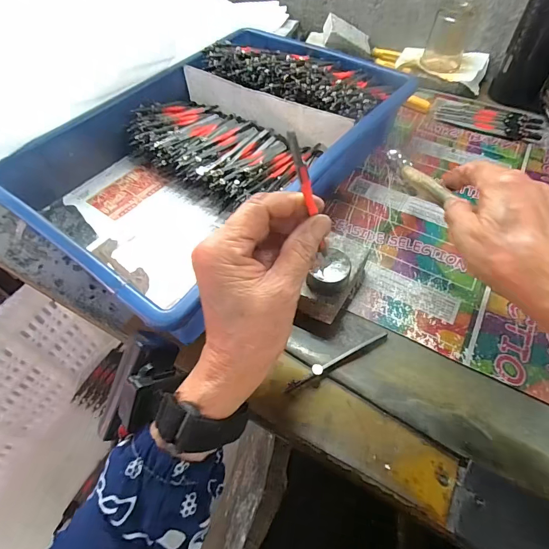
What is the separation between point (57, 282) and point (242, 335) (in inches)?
10.22

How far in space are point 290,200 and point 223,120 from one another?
29.7cm

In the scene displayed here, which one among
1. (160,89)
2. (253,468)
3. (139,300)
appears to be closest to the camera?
(139,300)

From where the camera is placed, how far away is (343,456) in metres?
0.263

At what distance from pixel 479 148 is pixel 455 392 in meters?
0.333

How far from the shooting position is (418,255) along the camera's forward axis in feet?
1.206

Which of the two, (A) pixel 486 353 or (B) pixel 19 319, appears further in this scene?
(B) pixel 19 319

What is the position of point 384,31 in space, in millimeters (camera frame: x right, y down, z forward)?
(189, -418, 593)

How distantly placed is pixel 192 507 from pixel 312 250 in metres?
0.165

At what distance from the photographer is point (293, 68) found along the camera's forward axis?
406 mm

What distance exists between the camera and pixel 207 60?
0.458 meters

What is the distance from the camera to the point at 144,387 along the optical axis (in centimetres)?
22.7

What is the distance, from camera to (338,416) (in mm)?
280

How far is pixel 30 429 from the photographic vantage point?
585 mm

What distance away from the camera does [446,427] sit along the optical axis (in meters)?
0.272

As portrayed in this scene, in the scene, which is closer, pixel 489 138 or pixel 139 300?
pixel 139 300

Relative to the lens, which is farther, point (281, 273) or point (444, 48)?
point (444, 48)

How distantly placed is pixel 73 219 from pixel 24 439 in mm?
410

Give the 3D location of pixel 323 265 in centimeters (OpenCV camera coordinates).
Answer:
(4.2, -0.9, 30.3)

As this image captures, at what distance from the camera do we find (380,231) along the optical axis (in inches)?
15.29

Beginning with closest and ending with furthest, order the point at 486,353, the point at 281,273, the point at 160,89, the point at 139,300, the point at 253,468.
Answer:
the point at 281,273 → the point at 139,300 → the point at 486,353 → the point at 160,89 → the point at 253,468

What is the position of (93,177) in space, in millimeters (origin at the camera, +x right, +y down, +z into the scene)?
(-226, -122, 437)

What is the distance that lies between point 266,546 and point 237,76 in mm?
545
